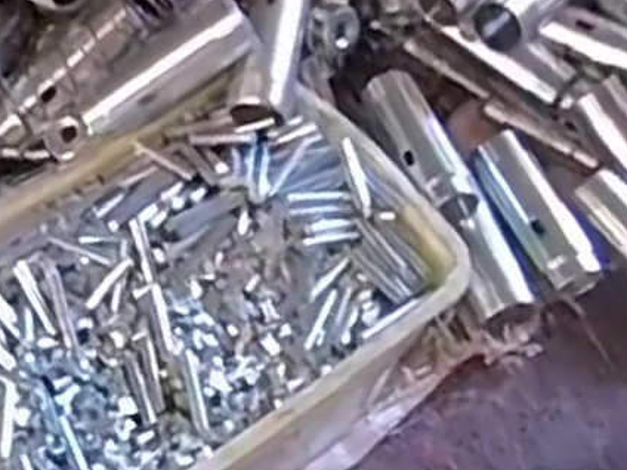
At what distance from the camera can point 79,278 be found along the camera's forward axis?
0.38 meters

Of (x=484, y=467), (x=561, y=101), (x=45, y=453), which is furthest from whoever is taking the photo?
(x=561, y=101)

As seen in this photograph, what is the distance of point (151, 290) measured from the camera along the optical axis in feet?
1.24

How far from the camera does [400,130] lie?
419mm

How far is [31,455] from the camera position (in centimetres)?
33.6

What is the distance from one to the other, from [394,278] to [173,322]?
8.1 centimetres

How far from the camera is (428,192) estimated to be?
400mm

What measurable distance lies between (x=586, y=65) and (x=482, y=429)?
6.46 inches

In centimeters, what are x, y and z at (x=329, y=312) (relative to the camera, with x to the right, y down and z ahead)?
(0.5, 2.8, 37.9)

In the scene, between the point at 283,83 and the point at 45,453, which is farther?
the point at 283,83

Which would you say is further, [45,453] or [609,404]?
[609,404]

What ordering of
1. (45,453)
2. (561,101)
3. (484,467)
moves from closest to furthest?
1. (45,453)
2. (484,467)
3. (561,101)

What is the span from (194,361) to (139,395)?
2.3 cm

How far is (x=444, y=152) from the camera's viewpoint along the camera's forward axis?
16.13 inches

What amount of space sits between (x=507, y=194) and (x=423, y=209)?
0.05 metres

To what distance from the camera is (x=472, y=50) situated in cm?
45.1

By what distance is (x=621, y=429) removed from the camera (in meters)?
0.40

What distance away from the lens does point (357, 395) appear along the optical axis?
38.5 centimetres

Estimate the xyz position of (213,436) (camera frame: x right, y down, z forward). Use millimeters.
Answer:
(-34, 69, 354)

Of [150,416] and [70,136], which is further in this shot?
[70,136]

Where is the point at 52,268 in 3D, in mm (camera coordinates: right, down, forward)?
(-94, 12, 374)

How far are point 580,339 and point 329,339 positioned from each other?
0.345ft
